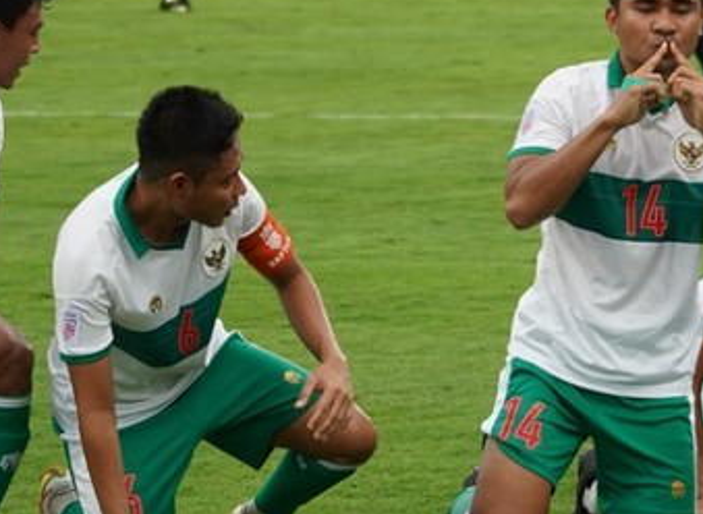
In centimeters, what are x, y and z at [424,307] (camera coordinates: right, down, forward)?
(29, 20, 976)

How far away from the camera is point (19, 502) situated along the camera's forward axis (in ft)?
23.7

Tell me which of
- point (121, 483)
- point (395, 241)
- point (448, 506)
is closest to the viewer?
point (121, 483)

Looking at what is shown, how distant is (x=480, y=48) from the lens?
745 inches

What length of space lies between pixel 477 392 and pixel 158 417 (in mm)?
2320

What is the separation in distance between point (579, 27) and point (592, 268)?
46.7 feet

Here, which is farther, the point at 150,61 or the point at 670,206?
the point at 150,61

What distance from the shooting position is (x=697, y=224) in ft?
20.8

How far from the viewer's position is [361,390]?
840cm

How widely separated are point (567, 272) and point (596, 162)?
33cm

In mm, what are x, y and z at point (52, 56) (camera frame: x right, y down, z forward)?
(-2276, -1526, 18735)

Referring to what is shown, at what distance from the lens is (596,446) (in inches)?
254

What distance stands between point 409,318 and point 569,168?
3.56 meters

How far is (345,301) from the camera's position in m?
9.88

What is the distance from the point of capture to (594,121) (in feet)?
20.2

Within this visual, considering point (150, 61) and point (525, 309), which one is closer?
point (525, 309)

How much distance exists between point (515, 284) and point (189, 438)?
4190 millimetres

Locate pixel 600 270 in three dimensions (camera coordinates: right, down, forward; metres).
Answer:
(0.65, 0.04, 6.35)

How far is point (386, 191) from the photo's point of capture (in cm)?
1255

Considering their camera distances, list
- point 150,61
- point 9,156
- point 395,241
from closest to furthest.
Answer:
1. point 395,241
2. point 9,156
3. point 150,61

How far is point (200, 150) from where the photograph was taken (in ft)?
18.6

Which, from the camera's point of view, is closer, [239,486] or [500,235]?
[239,486]

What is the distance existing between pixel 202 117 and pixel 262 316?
4.12 meters
